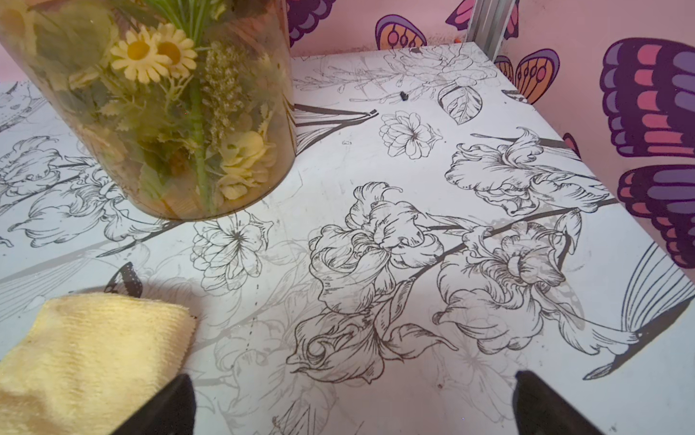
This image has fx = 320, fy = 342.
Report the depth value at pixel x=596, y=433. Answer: 66 millimeters
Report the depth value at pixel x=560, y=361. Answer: 182 millimeters
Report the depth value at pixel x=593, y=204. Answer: 251 millimeters
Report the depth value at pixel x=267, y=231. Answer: 233 millimeters
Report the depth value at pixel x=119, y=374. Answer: 166 millimeters
